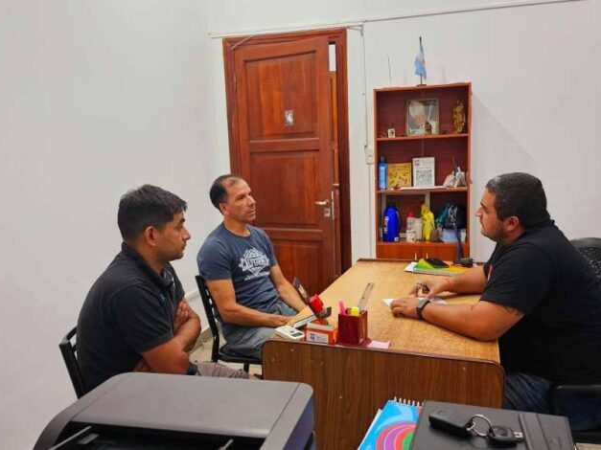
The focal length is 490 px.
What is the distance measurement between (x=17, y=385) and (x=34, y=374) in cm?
9

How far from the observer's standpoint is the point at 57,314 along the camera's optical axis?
8.13ft

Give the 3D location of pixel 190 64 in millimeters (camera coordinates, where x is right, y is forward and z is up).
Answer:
(-827, 3728, 1207)

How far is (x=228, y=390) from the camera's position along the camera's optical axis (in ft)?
2.41

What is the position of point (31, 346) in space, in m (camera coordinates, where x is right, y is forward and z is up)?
(-1.25, 2.32, -0.56)

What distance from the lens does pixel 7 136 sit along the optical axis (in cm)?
221

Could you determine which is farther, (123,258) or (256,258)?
(256,258)

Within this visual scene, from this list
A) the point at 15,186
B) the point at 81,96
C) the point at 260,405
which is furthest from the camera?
the point at 81,96

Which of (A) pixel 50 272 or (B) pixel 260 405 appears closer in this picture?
(B) pixel 260 405

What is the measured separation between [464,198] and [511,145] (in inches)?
19.7

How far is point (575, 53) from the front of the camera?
3.30 meters

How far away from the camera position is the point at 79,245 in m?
2.62

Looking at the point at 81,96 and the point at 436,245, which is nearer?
the point at 81,96

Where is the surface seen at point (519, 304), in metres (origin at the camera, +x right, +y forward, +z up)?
(0.70, 1.56, -0.26)

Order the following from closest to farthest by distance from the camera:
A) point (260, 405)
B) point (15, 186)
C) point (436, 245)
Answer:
point (260, 405) → point (15, 186) → point (436, 245)

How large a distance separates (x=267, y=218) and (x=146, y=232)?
2301 mm

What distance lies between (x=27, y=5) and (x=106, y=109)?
64cm

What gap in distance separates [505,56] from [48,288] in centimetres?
322

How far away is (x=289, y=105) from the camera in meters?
3.75

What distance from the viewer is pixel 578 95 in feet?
10.9

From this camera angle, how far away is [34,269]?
2.35 m

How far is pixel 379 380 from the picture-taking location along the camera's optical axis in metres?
1.52

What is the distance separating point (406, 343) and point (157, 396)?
101 cm
